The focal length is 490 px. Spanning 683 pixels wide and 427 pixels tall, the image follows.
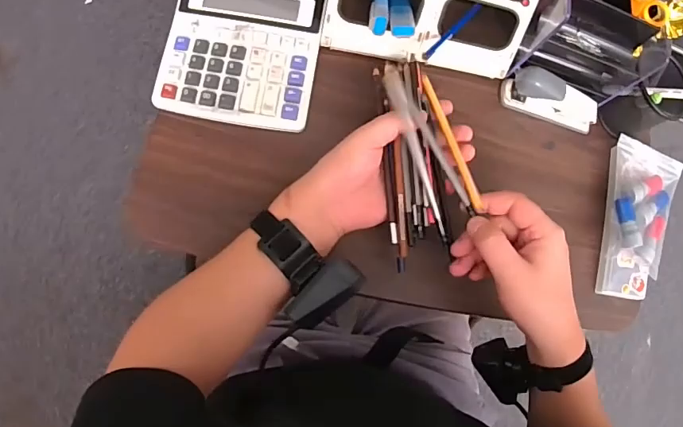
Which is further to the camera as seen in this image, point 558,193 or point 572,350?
point 558,193

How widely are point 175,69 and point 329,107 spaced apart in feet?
0.54

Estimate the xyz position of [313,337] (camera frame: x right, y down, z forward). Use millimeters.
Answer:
(-36, 163, 627)

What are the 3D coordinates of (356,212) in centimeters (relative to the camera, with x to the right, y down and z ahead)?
(1.3, -0.1, 44.1)

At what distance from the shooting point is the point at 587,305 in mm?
523

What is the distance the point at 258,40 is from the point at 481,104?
0.838 feet

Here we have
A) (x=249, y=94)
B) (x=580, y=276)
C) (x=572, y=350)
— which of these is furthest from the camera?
(x=580, y=276)

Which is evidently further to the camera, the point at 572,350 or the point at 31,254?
the point at 31,254

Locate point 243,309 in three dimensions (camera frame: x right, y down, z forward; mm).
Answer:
(-79, 79, 390)

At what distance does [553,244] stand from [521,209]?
41 mm

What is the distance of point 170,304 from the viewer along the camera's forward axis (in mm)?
379

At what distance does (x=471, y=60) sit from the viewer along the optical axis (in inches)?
20.09

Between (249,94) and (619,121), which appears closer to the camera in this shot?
(249,94)

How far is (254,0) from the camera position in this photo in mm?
477

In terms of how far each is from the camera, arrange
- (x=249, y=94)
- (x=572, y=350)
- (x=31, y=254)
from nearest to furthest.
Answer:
(x=572, y=350)
(x=249, y=94)
(x=31, y=254)

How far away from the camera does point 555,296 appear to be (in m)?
0.38

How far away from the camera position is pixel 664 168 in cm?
51.6

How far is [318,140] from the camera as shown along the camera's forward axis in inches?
19.05

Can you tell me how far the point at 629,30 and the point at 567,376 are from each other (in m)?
0.38

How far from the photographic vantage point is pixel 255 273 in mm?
401

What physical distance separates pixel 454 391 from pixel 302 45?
1.542 ft

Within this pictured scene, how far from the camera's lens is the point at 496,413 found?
0.63 m

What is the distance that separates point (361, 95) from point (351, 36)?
0.06m
